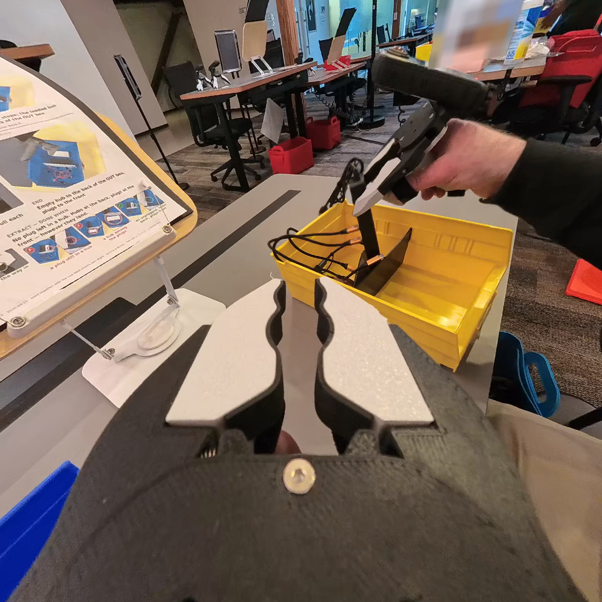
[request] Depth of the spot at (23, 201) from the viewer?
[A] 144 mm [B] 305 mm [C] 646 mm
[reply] B
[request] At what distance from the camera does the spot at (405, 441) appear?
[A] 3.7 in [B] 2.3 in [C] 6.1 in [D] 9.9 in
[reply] B
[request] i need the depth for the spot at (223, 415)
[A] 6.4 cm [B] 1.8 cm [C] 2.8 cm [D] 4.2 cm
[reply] A
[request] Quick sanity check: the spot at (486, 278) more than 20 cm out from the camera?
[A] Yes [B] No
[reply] A
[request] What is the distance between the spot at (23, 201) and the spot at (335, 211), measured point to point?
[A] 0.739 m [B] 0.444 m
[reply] B
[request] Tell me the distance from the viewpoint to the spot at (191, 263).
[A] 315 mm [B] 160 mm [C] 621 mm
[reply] C
